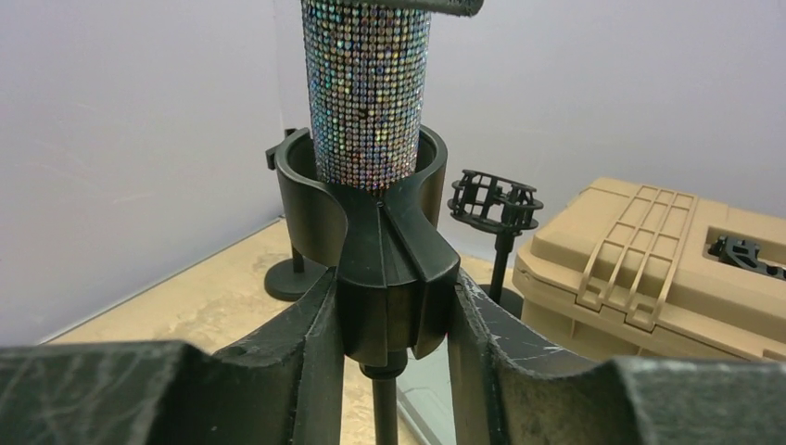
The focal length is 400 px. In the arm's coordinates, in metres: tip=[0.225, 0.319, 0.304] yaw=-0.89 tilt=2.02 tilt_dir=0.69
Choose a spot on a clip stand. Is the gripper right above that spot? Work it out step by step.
Clip stand: pixel (514, 213)
Where the gripper would land: (395, 299)
Gap right in the picture ≈ 0.129 m
Gap up in the picture ≈ 0.287 m
Picture right, in the arm's axes = (cos(yaw), sin(yaw)) = (cos(-0.89), sin(-0.89)) = (0.629, -0.777)
Picture up, in the arm's axes = (-sin(yaw), cos(yaw)) = (0.777, 0.629)
Move = gap right × picture right + gap up × picture up = 0.129 × (0.629, -0.777) + 0.287 × (0.777, 0.629) = (0.304, 0.080) m
Goal = tip + move = (0.225, 0.319) + (0.304, 0.080) = (0.529, 0.399) m
Distance to move = √(0.304² + 0.080²) = 0.314 m
Lined up (within 0.02 m)? 0.314 ≥ 0.02, so no
